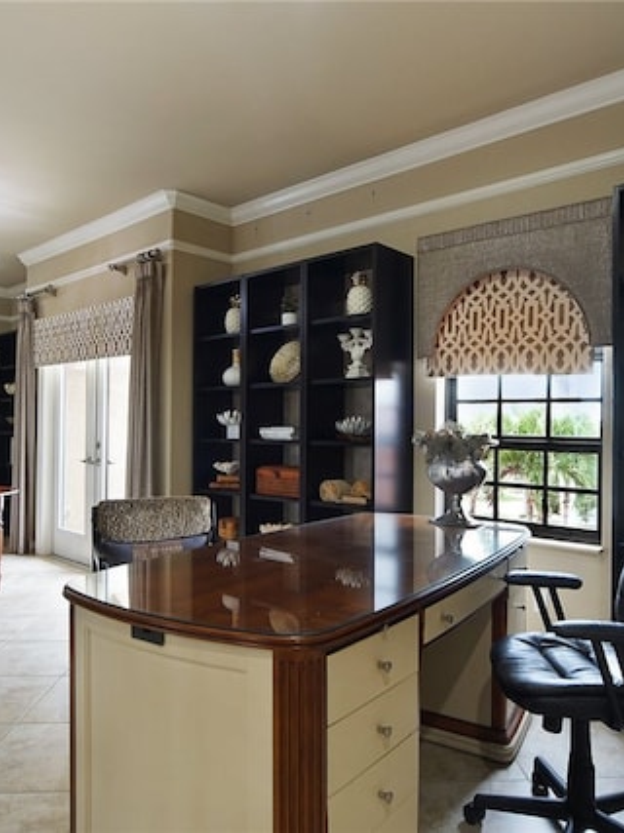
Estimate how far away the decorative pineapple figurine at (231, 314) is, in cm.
448.8
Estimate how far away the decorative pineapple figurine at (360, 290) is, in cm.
366.2
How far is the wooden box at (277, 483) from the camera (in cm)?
409.8
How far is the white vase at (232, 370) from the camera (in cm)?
444.9
